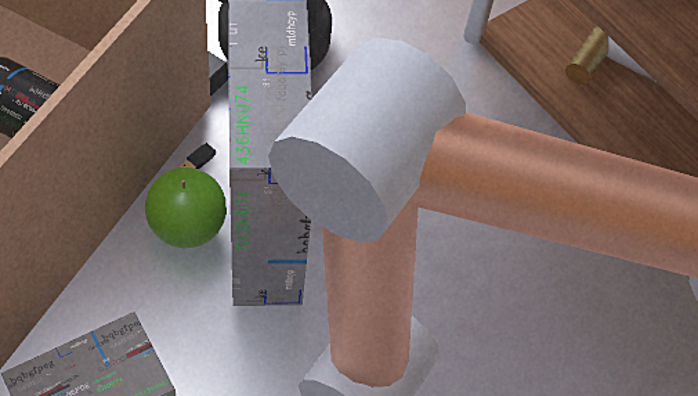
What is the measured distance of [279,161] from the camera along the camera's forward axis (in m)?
0.54

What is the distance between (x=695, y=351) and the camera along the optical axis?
938 millimetres

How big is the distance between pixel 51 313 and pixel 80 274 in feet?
0.14

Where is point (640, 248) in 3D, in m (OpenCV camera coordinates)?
(0.161, 0.028, 0.583)

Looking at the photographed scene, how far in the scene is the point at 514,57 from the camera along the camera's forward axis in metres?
1.08

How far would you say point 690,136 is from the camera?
3.437 feet

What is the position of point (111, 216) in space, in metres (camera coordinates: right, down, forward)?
(-0.216, 0.017, 0.937)

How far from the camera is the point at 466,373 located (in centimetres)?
90.7

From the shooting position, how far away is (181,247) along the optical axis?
921 mm

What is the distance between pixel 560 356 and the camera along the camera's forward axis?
3.029 feet

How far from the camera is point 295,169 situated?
53.7cm

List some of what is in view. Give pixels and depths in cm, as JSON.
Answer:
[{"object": "box", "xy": [255, 125], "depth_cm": 75.8}, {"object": "plug", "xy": [199, 157], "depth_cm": 99.4}]
